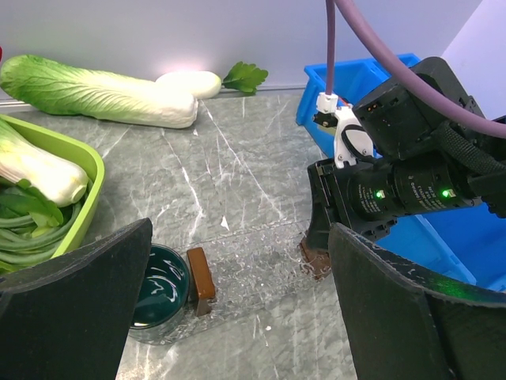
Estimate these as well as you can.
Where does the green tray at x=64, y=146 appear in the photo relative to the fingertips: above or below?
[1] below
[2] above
2
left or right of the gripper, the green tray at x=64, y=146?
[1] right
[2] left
2
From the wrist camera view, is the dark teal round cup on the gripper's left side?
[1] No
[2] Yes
2
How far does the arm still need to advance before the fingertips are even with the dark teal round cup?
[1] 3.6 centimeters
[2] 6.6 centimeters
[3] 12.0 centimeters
2
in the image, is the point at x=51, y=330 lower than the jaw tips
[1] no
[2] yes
2
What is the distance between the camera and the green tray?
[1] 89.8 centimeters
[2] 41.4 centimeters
2
